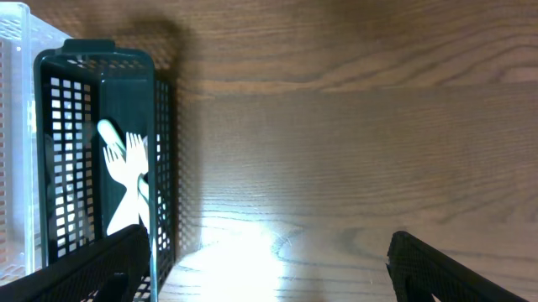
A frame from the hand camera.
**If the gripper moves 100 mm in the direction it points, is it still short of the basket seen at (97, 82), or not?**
Yes

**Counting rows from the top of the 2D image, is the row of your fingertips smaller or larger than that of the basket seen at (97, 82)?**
Larger

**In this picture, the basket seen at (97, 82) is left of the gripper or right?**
Left

